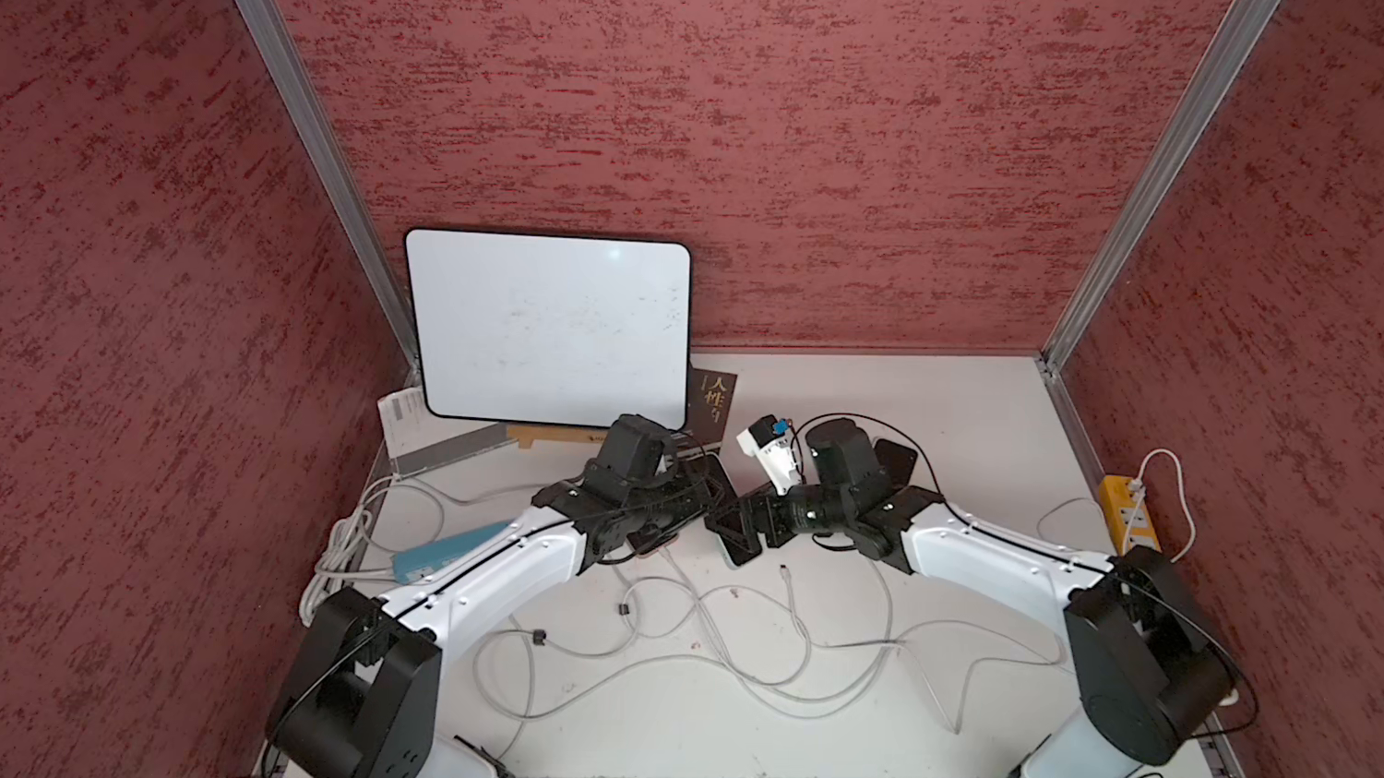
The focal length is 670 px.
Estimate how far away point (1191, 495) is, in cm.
92.7
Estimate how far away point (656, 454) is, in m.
0.693
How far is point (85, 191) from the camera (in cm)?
59.9
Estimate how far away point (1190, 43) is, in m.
0.859
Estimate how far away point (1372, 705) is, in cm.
67.7
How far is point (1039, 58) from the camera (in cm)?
86.7
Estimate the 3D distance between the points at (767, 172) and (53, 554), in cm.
90.8
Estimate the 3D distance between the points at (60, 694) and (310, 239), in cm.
61.4
